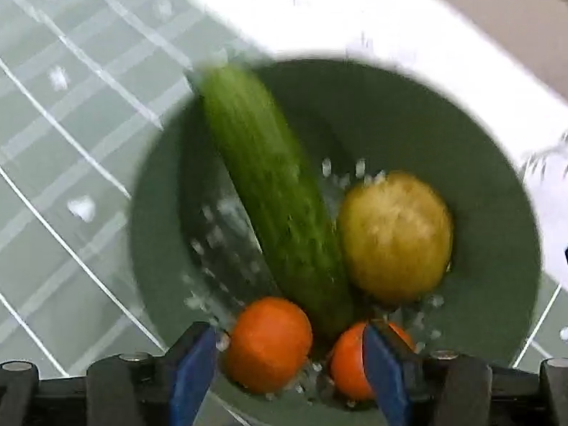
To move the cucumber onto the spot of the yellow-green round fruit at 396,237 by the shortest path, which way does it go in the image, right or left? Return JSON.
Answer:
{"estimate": "right"}
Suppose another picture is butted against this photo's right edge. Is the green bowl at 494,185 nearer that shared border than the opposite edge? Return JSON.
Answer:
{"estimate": "yes"}
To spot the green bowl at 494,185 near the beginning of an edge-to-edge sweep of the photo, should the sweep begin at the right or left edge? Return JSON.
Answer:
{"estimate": "right"}
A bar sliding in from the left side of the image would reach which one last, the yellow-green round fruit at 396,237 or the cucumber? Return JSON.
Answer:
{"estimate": "the yellow-green round fruit"}
